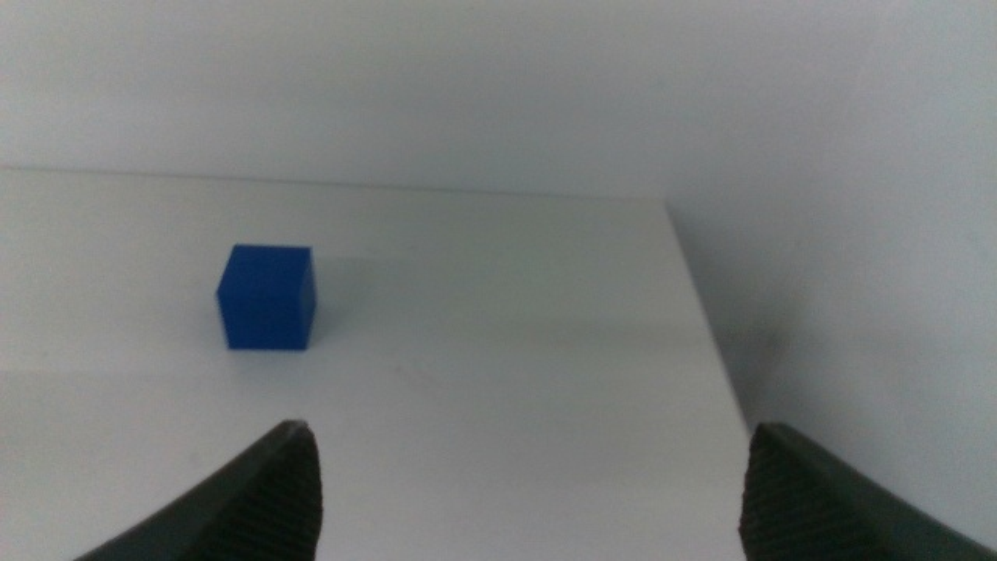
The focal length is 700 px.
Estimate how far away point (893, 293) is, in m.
0.539
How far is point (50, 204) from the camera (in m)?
0.571
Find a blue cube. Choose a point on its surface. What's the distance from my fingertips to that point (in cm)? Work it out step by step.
Where the fingertips would meet: pixel (538, 466), depth ≈ 11.9 cm
Blue cube: pixel (267, 296), depth ≈ 45.0 cm
Ahead = object depth - fingertip depth = 45.0 - 11.9 = 33.1 cm
Right of the fingertips ≈ -15.4 cm
Down from the fingertips ≈ -2.0 cm
Total distance = √(ahead² + right² + down²) = √(33.1² + (-15.4)² + (-2.0)²) = 36.6 cm
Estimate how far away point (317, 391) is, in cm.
46.1
